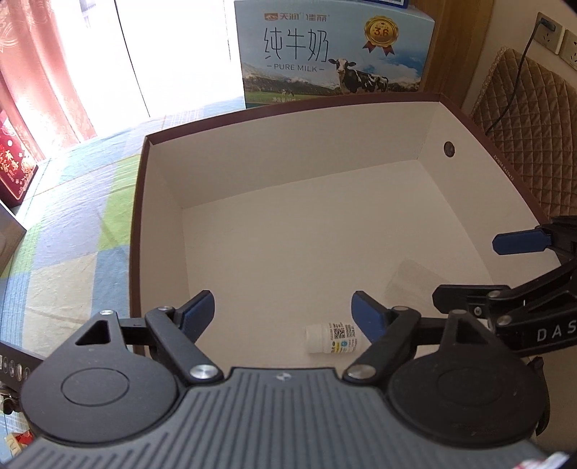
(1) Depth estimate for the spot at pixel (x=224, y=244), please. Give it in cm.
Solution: 28.9 cm
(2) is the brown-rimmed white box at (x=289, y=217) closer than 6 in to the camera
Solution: no
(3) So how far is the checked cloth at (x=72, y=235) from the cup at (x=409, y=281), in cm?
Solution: 44.0 cm
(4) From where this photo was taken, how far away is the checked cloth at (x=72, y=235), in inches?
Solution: 11.8 in
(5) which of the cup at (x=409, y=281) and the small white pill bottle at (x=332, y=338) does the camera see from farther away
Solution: the cup
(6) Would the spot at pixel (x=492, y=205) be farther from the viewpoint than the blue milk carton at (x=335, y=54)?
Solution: no
